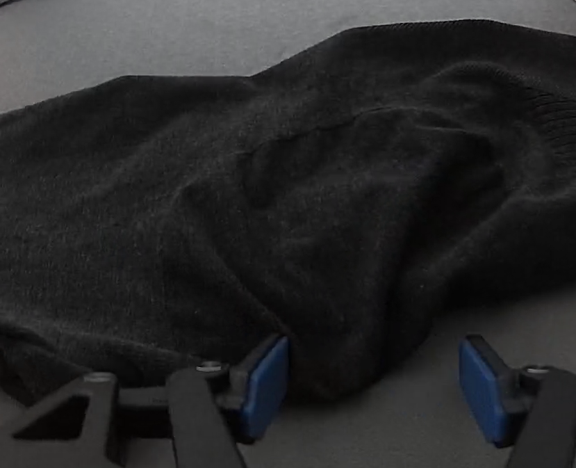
depth of the surface at x=383, y=450 - 5.8 inches
sensor-to-surface at x=514, y=348 distance - 6.2 inches
farther item, the surface at x=440, y=363 vs the surface at x=561, y=427 - the surface at x=440, y=363
straight-line distance the surface at x=440, y=363 to the surface at x=395, y=434 - 1.1 inches
range to the surface at x=388, y=452 - 5.8 inches
